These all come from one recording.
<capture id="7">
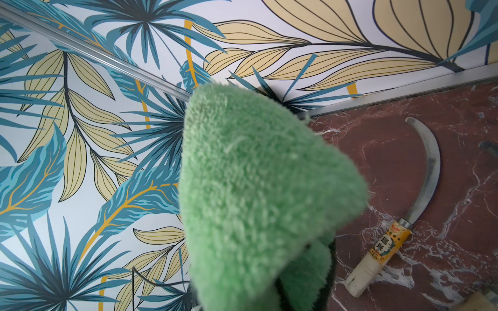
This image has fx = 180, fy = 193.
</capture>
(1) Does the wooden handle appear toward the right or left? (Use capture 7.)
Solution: Right
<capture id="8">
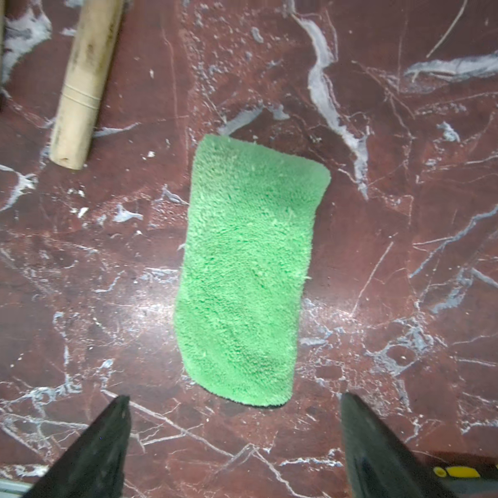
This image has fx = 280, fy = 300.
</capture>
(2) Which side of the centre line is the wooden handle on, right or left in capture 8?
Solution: Left
